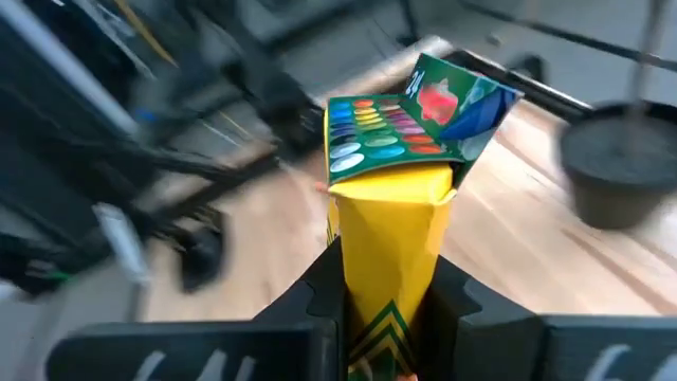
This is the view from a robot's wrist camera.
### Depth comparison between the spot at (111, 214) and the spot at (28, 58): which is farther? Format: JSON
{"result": "spot at (28, 58)"}

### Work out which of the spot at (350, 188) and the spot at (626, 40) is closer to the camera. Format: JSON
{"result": "spot at (350, 188)"}

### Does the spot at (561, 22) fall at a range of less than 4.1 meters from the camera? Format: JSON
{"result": true}

